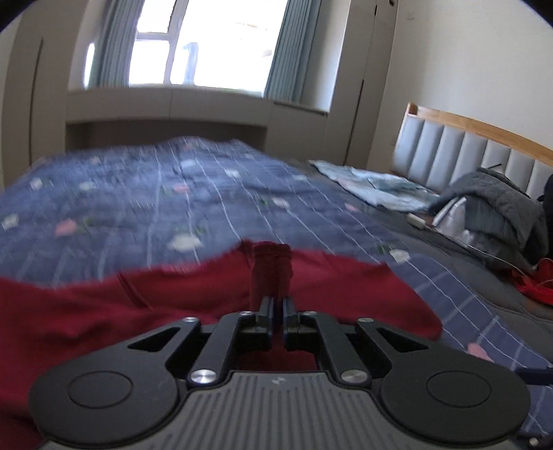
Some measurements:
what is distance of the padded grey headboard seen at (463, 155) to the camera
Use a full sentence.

Judging by eye, the padded grey headboard seen at (463, 155) is 115 cm from the camera.

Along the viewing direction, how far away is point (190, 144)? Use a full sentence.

Point (190, 144) is at a depth of 95 cm.

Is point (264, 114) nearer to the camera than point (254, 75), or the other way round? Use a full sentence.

In the depth comparison of point (254, 75) and point (264, 114), the closer one is point (264, 114).

